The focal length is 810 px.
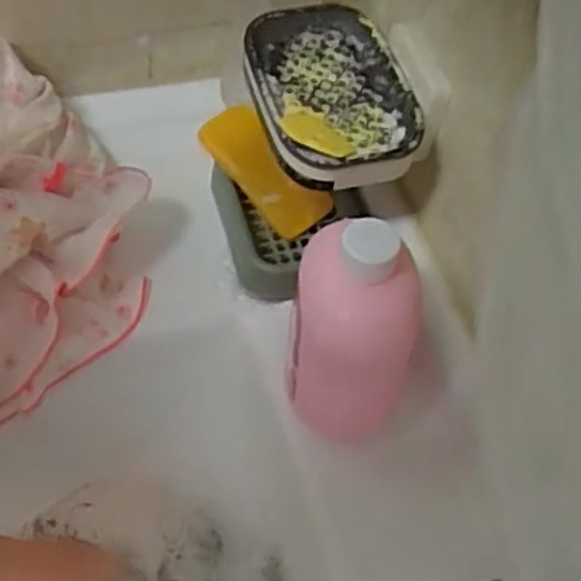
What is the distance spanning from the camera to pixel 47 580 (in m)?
0.392

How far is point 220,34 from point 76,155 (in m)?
0.144

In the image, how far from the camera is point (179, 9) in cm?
57.1

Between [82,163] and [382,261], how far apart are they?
9.64 inches

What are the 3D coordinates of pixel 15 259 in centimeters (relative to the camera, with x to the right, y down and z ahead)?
(-16.4, -1.8, 47.2)

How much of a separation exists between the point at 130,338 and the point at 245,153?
14.6cm

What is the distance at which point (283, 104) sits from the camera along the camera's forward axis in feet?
1.606

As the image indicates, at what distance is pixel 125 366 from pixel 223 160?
155mm

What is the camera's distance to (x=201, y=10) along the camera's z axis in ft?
1.892

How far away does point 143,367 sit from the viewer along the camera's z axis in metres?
0.531

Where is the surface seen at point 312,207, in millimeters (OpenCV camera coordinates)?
(14, -55, 541)

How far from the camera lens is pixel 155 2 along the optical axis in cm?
56.0

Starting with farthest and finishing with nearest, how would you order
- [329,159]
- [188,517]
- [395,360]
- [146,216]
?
[146,216] → [188,517] → [329,159] → [395,360]

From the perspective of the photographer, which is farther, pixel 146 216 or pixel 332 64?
pixel 146 216

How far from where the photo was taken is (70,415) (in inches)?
20.37

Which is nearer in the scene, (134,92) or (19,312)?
(19,312)

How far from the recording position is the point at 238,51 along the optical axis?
0.602m

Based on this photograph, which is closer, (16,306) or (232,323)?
(16,306)

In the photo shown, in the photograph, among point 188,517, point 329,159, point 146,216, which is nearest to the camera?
point 329,159

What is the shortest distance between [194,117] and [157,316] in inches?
6.52

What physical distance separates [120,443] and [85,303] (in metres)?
0.094

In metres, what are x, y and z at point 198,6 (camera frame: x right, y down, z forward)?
(-0.065, -0.201, 0.573)

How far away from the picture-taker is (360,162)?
1.522ft
